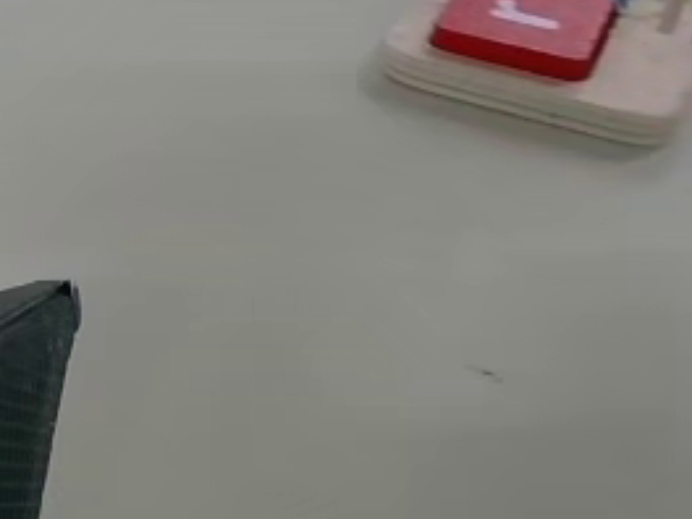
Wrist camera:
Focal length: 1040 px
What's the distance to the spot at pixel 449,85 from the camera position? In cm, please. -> 22
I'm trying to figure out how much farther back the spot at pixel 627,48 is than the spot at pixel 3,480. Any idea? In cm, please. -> 13
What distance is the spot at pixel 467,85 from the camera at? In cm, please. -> 22
